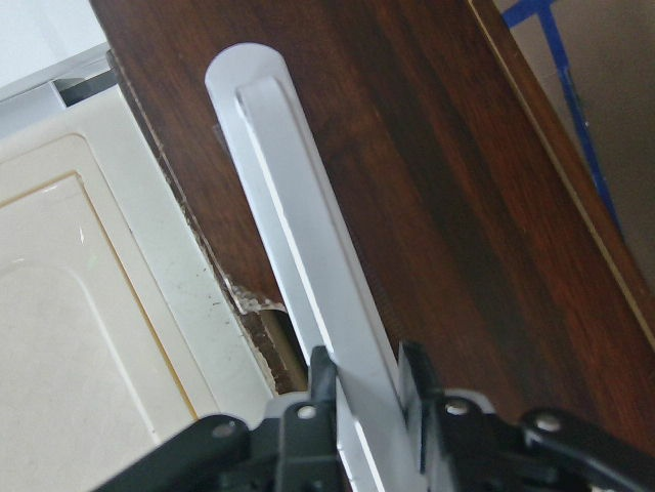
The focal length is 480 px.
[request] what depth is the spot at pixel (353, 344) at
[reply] approx. 5.7 in
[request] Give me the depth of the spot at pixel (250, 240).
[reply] approx. 7.4 in
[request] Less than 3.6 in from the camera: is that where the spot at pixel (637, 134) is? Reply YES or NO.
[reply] NO
